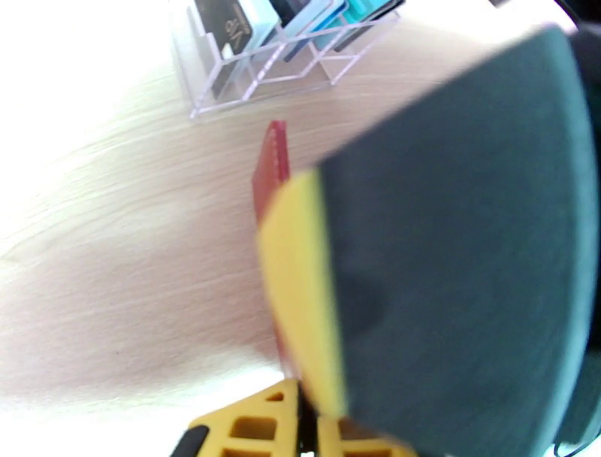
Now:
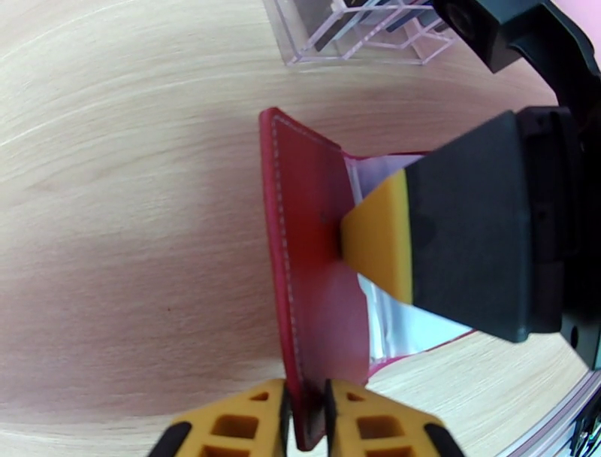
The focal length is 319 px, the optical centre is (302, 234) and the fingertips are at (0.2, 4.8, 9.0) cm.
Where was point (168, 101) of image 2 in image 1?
[93, 171]
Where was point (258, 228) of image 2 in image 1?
[176, 279]
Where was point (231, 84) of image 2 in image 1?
[141, 147]
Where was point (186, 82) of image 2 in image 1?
[105, 150]
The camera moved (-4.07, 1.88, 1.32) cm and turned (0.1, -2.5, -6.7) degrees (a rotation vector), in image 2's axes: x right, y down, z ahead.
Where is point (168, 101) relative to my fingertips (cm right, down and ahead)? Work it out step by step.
Match in image 1: (93, 171)
Lens distortion: small
Without the rotation = (93, 171) rotated by (-0.1, 2.5, 6.7) degrees = (121, 151)
Parallax in y = 151 - 101 = 50 px
Pixels from centre = 151 - 234 = -83 px
Depth = (focal length * move down - pixels from centre * move ahead) / parallax = (319 * 1.88 - (-83) * 1.32) / 50 = (599.72 - (-109.56)) / 50 = 709.28 / 50 = 14.2 cm
Right of the camera ~ -6.9 cm
Down from the camera ~ -6.9 cm
Offset = (right, down, depth) - fingertips = (-6.9, -6.9, 14.2) - (0.2, 4.8, 9.0) = (-7.1, -11.7, 5.2) cm
Between the fingers? no
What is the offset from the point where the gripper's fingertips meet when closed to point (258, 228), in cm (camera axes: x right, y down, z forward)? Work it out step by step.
Match in image 1: (176, 279)
Lens distortion: too large to triangulate
Depth by eye ~ 14.2 cm
Right of the camera = (x - centre x) * depth / focal length = (258 - 302) * 14.2 / 319 = -2.0 cm
Down from the camera = (y - centre y) * depth / focal length = (228 - 234) * 14.2 / 319 = -0.3 cm
Offset = (right, down, depth) - fingertips = (-2.0, -0.3, 14.2) - (0.2, 4.8, 9.0) = (-2.2, -5.1, 5.2) cm
Between the fingers? no
